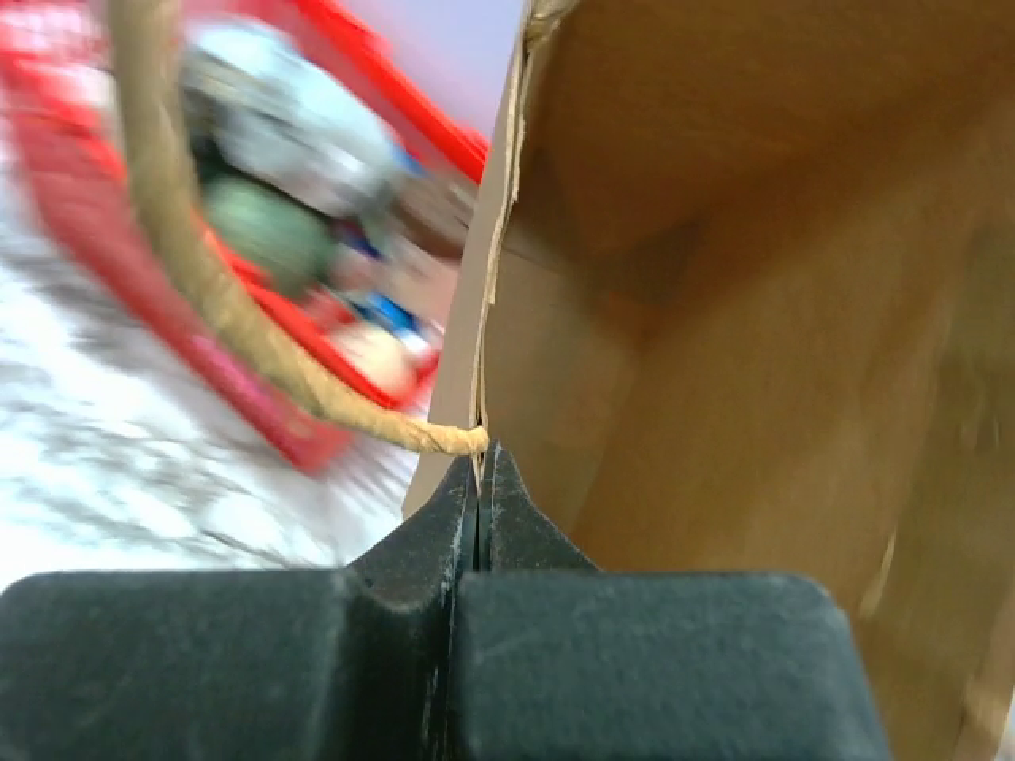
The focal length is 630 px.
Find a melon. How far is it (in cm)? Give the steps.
Location: (273, 230)
Endpoints: (217, 178), (318, 273)
Span in pixels = √((318 − 217)² + (273 − 178)²) = 139 px
True span ≈ 12.2 cm
Depth = focal length × true span ÷ span in pixels = 630 × 12.2 ÷ 139 = 55.3 cm
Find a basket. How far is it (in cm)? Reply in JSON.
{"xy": [75, 173], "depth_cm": 48.6}
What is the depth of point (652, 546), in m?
0.258
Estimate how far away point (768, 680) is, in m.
0.030
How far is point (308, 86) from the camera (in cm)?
51.9
